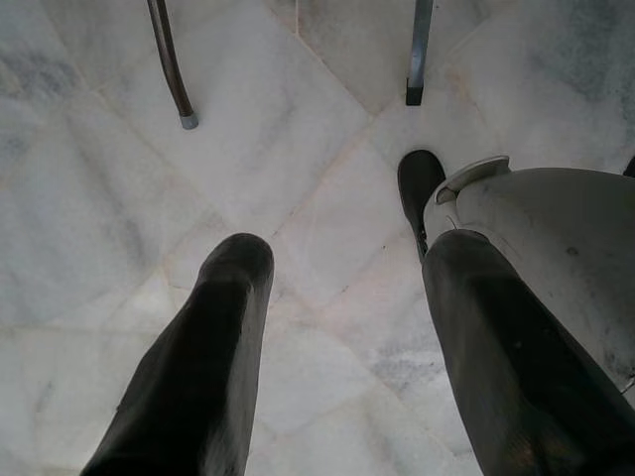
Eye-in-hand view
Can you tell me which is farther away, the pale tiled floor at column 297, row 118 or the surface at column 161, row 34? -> the pale tiled floor at column 297, row 118
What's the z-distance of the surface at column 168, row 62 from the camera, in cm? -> around 51.7 cm
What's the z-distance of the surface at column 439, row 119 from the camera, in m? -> around 0.581 m
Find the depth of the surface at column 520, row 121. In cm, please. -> around 57.0 cm
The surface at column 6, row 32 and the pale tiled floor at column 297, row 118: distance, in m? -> around 0.485 m
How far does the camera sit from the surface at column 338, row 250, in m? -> around 0.640 m
